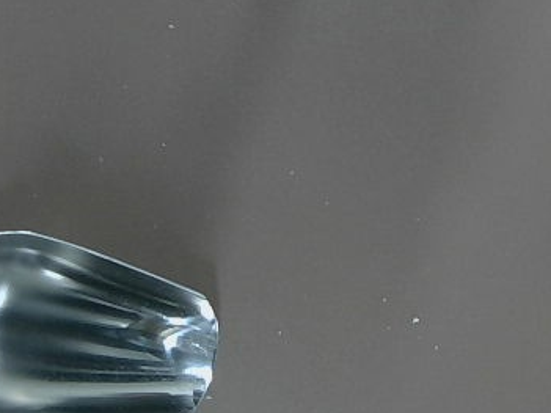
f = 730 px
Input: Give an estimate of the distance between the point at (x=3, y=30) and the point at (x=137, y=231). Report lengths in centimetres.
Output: 13.0 cm
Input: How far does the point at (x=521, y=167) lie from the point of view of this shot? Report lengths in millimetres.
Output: 394 mm
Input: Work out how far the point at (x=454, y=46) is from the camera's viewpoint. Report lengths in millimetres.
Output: 393 mm
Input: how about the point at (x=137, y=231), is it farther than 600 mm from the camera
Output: No
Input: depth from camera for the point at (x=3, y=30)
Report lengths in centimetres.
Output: 37.9 cm
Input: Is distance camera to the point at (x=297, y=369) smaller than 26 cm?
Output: No
